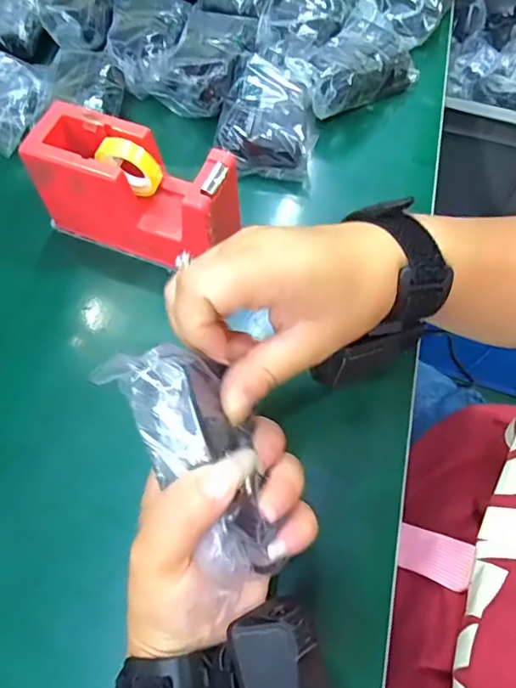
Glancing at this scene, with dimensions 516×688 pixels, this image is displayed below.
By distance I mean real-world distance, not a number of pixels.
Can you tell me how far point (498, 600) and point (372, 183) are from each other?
299mm

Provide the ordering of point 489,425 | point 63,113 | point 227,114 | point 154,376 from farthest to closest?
point 489,425, point 227,114, point 63,113, point 154,376

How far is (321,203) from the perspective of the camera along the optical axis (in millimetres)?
406

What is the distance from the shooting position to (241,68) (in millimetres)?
393

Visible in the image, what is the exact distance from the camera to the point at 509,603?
0.668 feet

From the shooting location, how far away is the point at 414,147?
40.4 cm

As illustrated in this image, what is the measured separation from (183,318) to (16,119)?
0.30 meters

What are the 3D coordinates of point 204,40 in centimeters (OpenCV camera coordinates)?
(-4.4, -24.9, 41.3)

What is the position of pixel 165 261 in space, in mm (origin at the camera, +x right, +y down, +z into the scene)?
(-65, -58, 354)

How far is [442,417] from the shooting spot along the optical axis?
0.46 metres

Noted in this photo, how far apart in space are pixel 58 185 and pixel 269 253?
188 millimetres

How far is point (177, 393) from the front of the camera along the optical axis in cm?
19.2

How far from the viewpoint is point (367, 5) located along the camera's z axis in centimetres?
43.9

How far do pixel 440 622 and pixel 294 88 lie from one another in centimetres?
38.9

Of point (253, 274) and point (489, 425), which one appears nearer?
point (253, 274)

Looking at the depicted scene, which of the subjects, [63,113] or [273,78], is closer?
[63,113]

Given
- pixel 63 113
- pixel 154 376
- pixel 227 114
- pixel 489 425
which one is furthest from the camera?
pixel 489 425

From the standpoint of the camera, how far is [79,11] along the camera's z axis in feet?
1.40

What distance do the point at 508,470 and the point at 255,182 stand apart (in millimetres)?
270

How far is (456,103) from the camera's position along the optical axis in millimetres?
566

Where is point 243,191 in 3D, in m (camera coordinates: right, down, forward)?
(-0.011, -0.121, 0.400)

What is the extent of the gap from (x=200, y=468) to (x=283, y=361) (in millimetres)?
58

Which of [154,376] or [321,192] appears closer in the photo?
[154,376]
